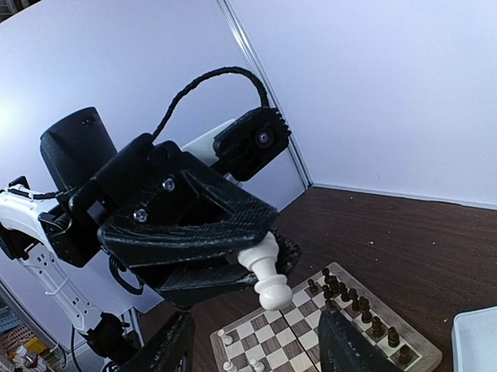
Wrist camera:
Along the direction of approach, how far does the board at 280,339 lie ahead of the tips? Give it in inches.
7.3 in
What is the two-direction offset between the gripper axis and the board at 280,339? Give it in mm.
44 mm right, 300 mm down
